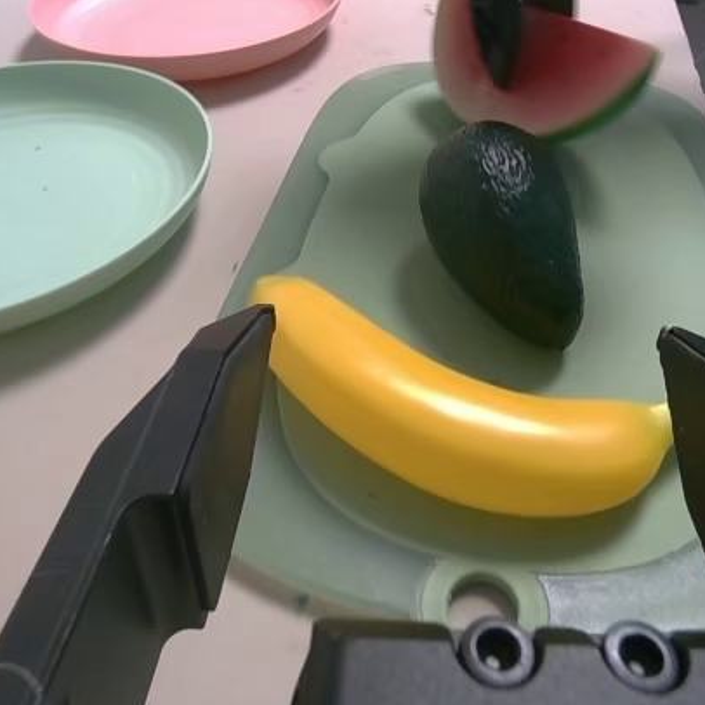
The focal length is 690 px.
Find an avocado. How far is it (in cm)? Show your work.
Position in the image: (492, 197)
Endpoints: (477, 124), (525, 338)
Size in pixels = sqrt((525 - 477)^2 + (338 - 124)^2) = 219 px
True size ≈ 8.3 cm
Distance = focal length * true size / size in pixels = 690 * 8.3 / 219 = 26.2 cm
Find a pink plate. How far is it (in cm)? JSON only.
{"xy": [204, 7], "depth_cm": 46.8}
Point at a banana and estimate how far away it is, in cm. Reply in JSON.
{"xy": [481, 445], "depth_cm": 19.6}
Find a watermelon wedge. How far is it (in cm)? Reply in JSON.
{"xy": [580, 72], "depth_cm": 30.2}
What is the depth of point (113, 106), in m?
0.365
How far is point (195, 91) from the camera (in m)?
0.401
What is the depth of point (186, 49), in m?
0.424
